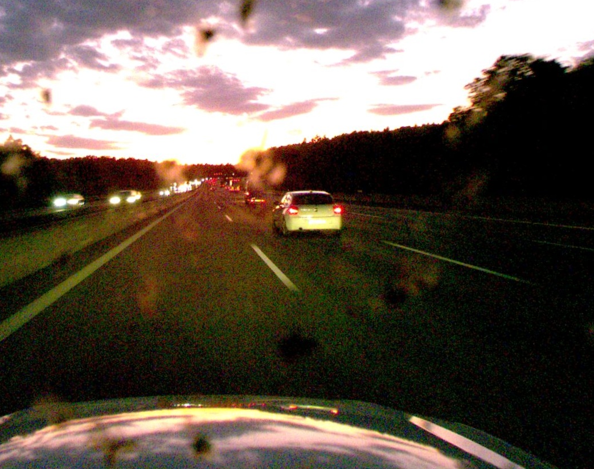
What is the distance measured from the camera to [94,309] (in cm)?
667

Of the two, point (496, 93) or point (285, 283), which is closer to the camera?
point (285, 283)

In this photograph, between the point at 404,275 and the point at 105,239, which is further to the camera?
the point at 105,239

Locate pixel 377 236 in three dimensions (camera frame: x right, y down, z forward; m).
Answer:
(2.25, 0.03, 16.60)

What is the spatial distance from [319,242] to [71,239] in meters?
6.59

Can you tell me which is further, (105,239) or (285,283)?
(105,239)

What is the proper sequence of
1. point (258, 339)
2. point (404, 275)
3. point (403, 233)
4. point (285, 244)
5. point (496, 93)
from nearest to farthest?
point (258, 339) → point (404, 275) → point (285, 244) → point (403, 233) → point (496, 93)

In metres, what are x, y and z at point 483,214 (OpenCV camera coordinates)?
(8.39, -0.99, 27.39)

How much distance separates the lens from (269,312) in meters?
6.72

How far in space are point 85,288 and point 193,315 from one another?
252cm

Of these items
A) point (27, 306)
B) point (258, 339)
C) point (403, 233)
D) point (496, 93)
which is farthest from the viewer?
point (496, 93)

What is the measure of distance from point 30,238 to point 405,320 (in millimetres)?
7424

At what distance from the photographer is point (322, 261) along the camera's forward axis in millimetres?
11389

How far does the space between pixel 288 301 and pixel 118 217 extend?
15.3m

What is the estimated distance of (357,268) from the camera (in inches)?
410

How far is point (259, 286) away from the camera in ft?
27.9

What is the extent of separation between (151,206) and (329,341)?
1200 inches

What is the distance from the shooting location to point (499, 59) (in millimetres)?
67134

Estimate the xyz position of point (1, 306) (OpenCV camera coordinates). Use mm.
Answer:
(-3836, 963, 6786)

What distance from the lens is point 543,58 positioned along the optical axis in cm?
6201

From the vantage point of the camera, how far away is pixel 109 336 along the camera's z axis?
554 cm

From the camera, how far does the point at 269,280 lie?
8.97 meters

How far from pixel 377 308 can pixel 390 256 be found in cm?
506
